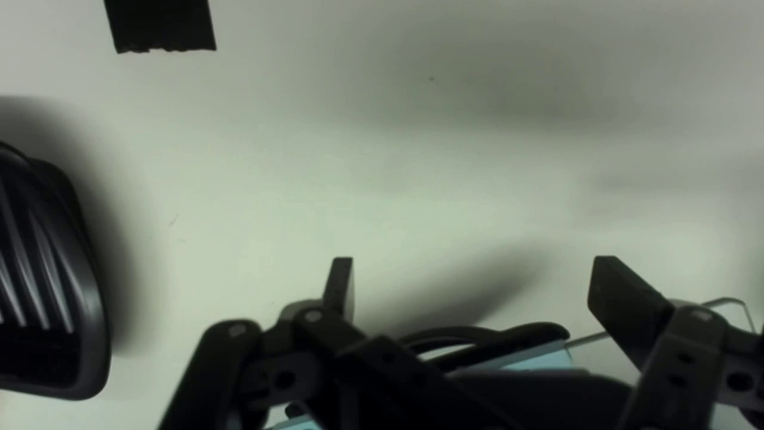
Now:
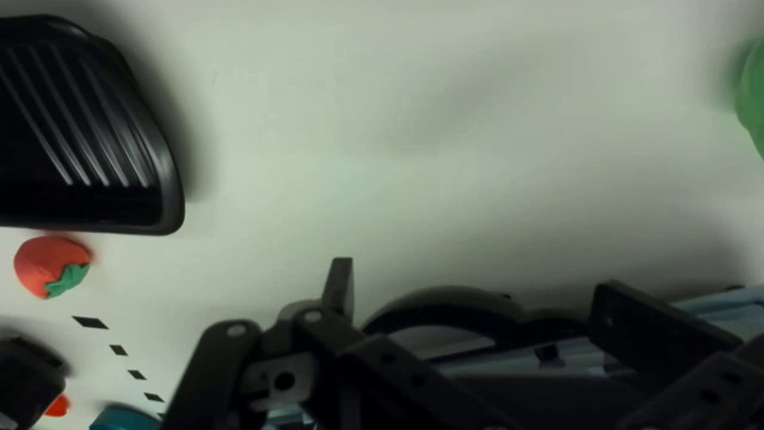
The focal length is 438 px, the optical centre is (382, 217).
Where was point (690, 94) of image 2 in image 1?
[726, 295]
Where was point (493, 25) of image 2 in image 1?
[500, 199]
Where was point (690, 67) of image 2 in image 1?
[725, 266]
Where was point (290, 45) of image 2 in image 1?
[267, 196]
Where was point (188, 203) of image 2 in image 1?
[116, 356]
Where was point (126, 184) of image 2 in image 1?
[47, 326]
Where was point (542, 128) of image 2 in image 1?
[553, 314]
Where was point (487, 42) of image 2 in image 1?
[493, 216]
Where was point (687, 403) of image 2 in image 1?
on the gripper
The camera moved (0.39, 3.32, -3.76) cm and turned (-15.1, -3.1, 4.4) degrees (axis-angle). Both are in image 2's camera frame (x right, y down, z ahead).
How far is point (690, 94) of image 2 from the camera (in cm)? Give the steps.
In image 1: (726, 295)
Lens distortion: small
With the camera's turn undone = (726, 295) rotated by (15.1, 3.1, -4.4) degrees = (765, 151)
Parallax in x = 765 - 690 = 75 px
Pixels from centre = 765 - 382 = 383 px
Depth = (focal length * move right - pixels from centre * move ahead) / parallax = (438 * 0.39 - 383 * (-3.76)) / 75 = (170.82 - (-1440.08)) / 75 = 1610.9 / 75 = 21.5 cm
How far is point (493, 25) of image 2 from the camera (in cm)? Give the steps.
In image 1: (500, 199)
Lens distortion: small
With the camera's turn undone = (500, 199) rotated by (15.1, 3.1, -4.4) degrees = (526, 67)
Parallax in y = 67 - 25 = 42 px
Pixels from centre = 67 - 217 = -150 px
Depth = (focal length * move down - pixels from centre * move ahead) / parallax = (438 * 3.32 - (-150) * (-3.76)) / 42 = (1454.16 - 564) / 42 = 890.16 / 42 = 21.2 cm
